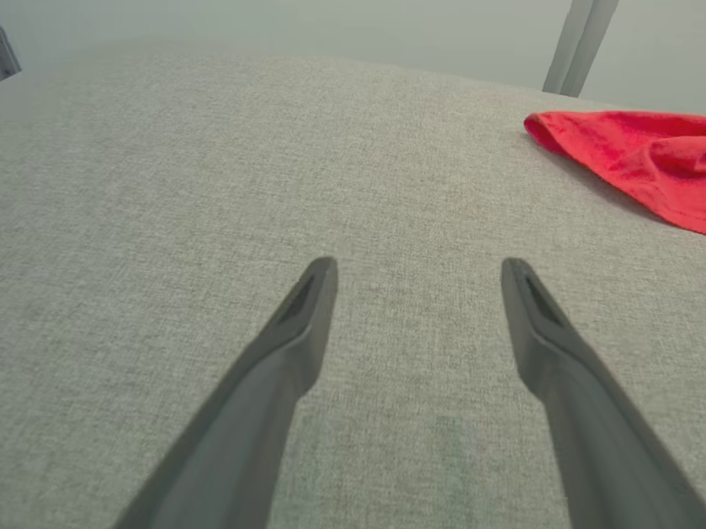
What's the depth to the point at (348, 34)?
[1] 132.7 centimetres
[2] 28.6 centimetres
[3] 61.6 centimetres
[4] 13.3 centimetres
3
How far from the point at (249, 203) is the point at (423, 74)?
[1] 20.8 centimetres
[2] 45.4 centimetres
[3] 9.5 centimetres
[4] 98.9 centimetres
1
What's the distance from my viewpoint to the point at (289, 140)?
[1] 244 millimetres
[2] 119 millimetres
1
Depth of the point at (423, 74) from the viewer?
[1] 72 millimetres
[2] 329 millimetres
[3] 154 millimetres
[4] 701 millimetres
2
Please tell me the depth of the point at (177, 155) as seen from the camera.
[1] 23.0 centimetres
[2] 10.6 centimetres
1
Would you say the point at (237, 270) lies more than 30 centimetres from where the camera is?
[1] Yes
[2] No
2
